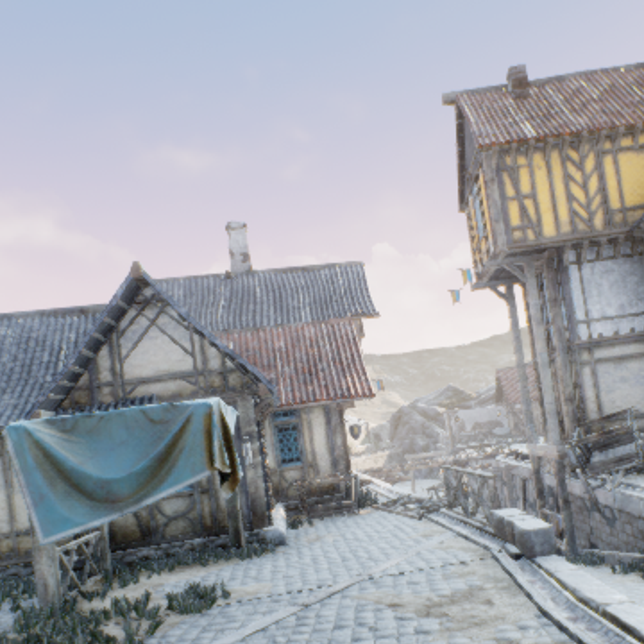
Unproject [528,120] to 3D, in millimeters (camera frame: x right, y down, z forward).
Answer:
(6307, -5944, 17962)

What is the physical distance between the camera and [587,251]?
677 inches

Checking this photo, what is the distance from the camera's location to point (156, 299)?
13564 mm

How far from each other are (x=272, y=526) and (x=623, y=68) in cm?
1844

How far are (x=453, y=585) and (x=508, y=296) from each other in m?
14.4

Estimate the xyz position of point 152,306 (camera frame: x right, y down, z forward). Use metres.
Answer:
(-3.80, -0.24, 13.55)

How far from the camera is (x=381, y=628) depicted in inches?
237

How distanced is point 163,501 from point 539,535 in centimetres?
818

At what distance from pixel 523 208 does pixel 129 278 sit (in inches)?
438

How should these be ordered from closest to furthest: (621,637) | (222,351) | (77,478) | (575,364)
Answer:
(621,637) → (77,478) → (222,351) → (575,364)

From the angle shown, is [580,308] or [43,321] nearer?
[43,321]

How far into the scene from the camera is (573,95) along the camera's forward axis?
18847 millimetres

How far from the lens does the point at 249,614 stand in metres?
7.37

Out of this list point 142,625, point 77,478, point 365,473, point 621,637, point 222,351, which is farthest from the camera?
point 365,473

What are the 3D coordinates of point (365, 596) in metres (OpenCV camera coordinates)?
(0.60, 3.78, 7.38)

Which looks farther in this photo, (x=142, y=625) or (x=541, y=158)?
(x=541, y=158)

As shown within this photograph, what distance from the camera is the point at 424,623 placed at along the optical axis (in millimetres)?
5989

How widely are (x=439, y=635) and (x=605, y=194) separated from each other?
15.0 meters

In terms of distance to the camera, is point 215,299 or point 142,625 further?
point 215,299

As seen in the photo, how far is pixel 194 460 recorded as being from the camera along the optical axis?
9.08 m

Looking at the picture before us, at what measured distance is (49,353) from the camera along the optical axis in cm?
1444

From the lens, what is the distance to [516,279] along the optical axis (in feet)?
66.2

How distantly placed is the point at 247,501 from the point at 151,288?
209 inches
